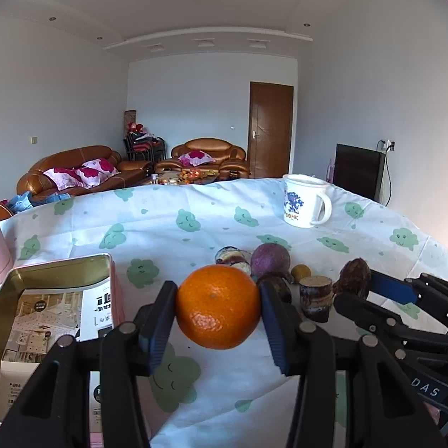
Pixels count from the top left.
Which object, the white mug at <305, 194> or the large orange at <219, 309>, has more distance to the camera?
The white mug is the farther one.

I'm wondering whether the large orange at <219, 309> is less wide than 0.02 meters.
Nope

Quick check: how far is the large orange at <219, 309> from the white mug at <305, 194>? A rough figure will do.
~36 centimeters

